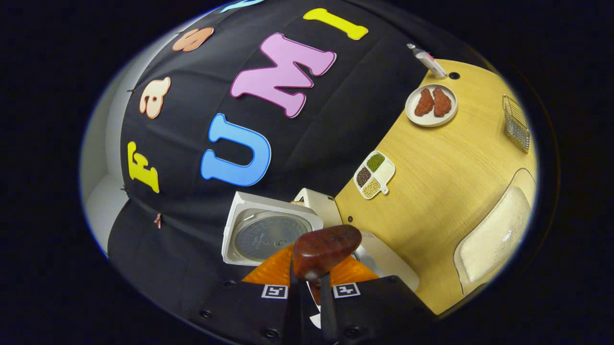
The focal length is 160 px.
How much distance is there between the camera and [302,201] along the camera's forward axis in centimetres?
66.3

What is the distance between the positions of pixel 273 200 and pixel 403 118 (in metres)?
0.561

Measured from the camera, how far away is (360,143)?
0.640 m

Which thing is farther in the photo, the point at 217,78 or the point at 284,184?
the point at 284,184

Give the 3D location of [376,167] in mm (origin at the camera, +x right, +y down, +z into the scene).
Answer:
(252, -37, 521)

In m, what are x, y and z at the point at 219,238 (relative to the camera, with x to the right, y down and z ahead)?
(-0.440, 0.352, 0.620)

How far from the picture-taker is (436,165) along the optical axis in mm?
311

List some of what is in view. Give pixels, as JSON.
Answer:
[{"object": "wooden table", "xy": [445, 158]}, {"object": "plate", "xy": [430, 105]}, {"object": "wire basket", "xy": [516, 122]}]

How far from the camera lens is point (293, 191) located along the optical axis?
69.0 cm

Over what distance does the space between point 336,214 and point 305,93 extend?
0.587m

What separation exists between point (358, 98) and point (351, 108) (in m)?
0.058

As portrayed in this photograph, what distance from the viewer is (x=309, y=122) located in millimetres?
559

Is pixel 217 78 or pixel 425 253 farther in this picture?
pixel 217 78

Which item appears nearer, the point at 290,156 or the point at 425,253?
the point at 425,253

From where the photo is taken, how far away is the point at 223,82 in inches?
16.02

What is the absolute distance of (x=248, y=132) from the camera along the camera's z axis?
1.771 ft

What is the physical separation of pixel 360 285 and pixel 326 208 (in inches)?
23.95

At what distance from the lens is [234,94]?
44.3 cm
